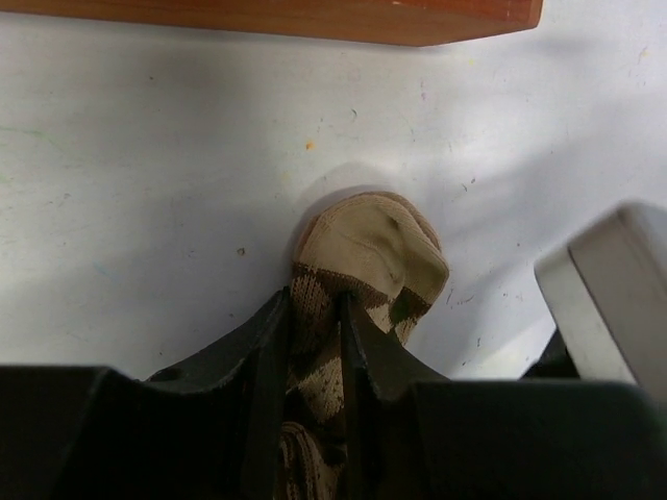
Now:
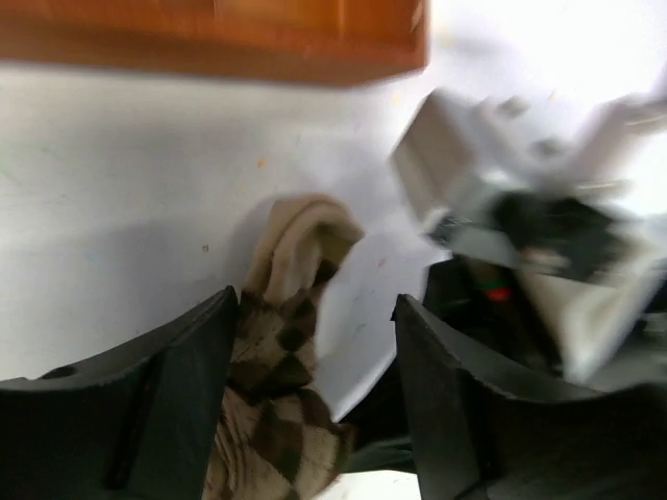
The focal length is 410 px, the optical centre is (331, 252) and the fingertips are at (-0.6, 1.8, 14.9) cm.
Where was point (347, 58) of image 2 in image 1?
[449, 10]
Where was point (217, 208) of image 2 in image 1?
[256, 201]
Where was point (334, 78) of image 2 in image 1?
[408, 35]
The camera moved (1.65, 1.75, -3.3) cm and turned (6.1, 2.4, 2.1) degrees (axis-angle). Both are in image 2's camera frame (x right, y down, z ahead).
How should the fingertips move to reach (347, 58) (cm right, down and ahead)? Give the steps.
Same point in image 1: (449, 10)
Lens distortion: small
With the camera's turn undone = (449, 10) rotated by (-6.1, -2.4, -2.1) degrees = (417, 64)
Disparity in x = 417 - 347 = 70 px
Pixels from centre = 417 - 331 = 86 px
Depth = (focal length · move right - pixels from centre · move ahead) / disparity = (410 · 1.65 - 86 · (-3.3)) / 70 = (676.5 - (-283.8)) / 70 = 960.3 / 70 = 13.7 cm
Right of the camera = (x - centre x) · depth / focal length = (347 - 331) · 13.7 / 410 = 0.5 cm
Down from the camera = (y - centre y) · depth / focal length = (58 - 252) · 13.7 / 410 = -6.5 cm
From the fingertips = (right, down, depth) - fingertips = (0.5, -6.5, 13.7) - (-0.6, 1.8, 14.9) = (1.1, -8.3, -1.2) cm
If I closed now, would that point be between the fingertips? no
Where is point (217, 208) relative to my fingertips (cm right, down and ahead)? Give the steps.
Same point in image 1: (256, 201)
Lens distortion: small
With the camera's turn undone = (256, 201) rotated by (-6.1, -2.4, -2.1) degrees = (238, 248)
Disparity in y = 248 - 208 = 40 px
Pixels from centre = 248 - 252 = -4 px
Depth = (focal length · move down - pixels from centre · move ahead) / disparity = (410 · 1.75 - (-4) · (-3.3)) / 40 = (717.5 - 13.2) / 40 = 704.3 / 40 = 17.6 cm
Right of the camera = (x - centre x) · depth / focal length = (217 - 331) · 17.6 / 410 = -4.9 cm
Down from the camera = (y - centre y) · depth / focal length = (208 - 252) · 17.6 / 410 = -1.9 cm
From the fingertips = (right, down, depth) - fingertips = (-4.9, -1.9, 17.6) - (-0.6, 1.8, 14.9) = (-4.3, -3.7, 2.7) cm
If I closed now, would that point be between the fingertips? no
